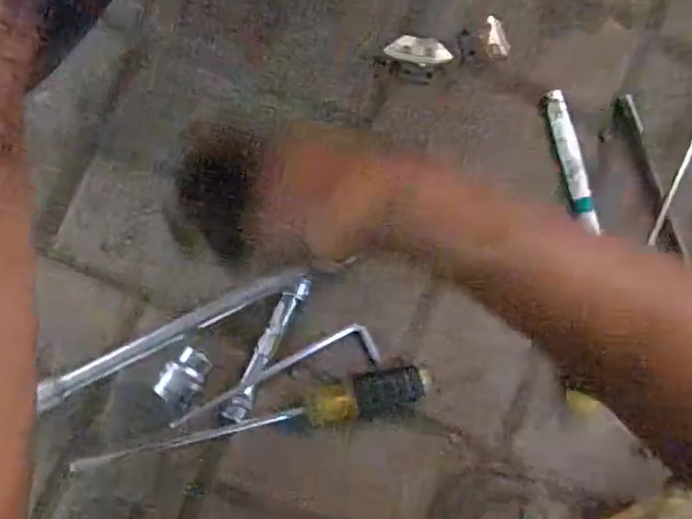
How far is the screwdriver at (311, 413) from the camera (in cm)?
47.0
